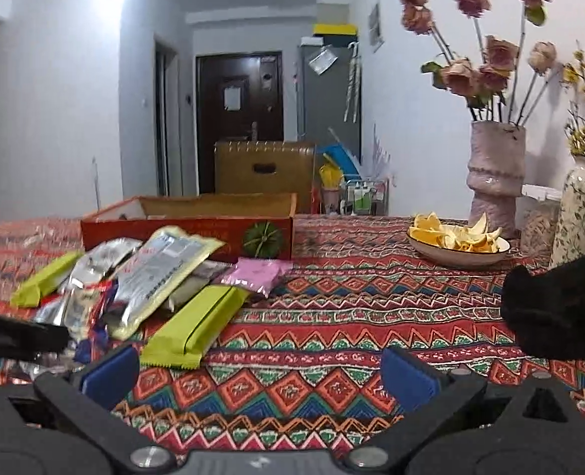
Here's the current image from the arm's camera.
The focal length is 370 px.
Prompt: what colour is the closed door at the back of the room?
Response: dark brown

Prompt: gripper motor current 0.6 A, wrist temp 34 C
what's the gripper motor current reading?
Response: 0.6 A

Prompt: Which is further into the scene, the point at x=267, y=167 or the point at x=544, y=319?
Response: point at x=267, y=167

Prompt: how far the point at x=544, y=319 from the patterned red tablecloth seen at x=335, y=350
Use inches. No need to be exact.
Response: 8

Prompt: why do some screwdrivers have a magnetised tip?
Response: It holds steel screws on the tip so they're easier to place and don't drop.

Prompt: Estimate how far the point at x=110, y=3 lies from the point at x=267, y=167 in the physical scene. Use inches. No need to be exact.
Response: 96

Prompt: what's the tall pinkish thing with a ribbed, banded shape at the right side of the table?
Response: a vase

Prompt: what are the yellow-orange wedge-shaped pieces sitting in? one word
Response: bowl

